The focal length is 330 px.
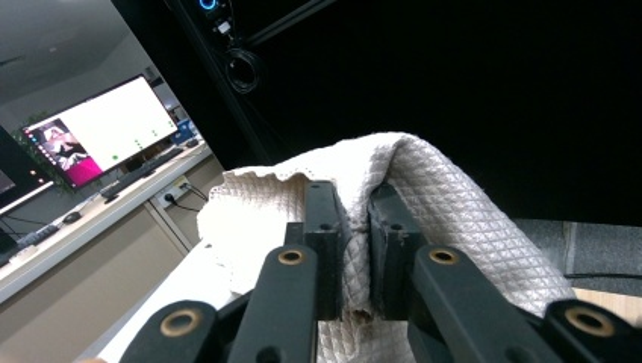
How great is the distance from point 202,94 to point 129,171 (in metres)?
0.783

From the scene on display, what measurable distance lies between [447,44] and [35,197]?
187.3cm

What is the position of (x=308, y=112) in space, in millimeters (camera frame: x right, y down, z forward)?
(-49, -278, 1314)

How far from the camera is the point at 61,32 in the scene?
13.565ft

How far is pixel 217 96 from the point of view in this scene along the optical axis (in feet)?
4.536

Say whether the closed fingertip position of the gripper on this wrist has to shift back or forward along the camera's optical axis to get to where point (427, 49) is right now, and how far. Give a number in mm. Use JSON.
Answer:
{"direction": "forward", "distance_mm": 864}

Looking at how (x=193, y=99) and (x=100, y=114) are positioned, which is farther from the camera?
(x=100, y=114)

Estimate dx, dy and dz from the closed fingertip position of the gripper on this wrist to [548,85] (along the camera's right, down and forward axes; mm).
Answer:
(612, -271, 773)

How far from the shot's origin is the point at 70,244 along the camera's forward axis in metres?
1.257

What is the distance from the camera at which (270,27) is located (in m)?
1.160

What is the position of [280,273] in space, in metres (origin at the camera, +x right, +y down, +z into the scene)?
(-0.008, 0.018, 0.065)

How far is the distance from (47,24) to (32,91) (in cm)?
95.9

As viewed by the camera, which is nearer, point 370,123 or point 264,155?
point 370,123

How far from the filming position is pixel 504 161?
1.075 m

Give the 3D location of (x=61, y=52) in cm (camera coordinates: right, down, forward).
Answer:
(-351.0, -176.4, 441.4)

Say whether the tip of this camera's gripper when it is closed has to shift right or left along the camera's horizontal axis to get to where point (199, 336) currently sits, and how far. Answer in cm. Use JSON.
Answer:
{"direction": "left", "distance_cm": 2.9}

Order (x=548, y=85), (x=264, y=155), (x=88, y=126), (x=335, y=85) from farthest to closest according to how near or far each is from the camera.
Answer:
(x=88, y=126)
(x=264, y=155)
(x=335, y=85)
(x=548, y=85)

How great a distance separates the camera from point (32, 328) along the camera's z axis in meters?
1.195

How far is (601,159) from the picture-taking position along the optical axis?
93.1cm

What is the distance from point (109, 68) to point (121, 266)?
183.98 inches

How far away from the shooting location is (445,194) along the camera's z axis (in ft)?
0.349

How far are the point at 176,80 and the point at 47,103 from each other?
463.9cm

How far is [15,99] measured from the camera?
4.291 m

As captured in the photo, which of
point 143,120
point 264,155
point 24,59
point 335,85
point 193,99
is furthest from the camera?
point 24,59

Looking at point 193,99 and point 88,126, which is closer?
point 193,99

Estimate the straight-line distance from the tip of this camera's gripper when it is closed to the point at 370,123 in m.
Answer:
1.144

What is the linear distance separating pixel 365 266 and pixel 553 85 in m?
1.044
